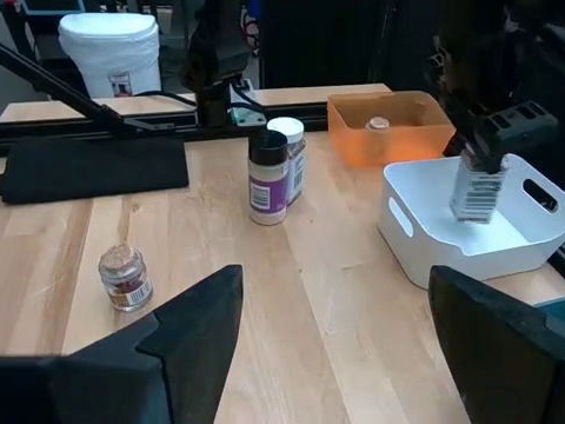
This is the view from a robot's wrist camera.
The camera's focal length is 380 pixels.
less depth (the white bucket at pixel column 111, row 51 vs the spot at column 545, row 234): the spot at column 545, row 234
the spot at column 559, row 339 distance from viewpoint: 0.061 m
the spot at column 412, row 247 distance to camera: 0.399 m
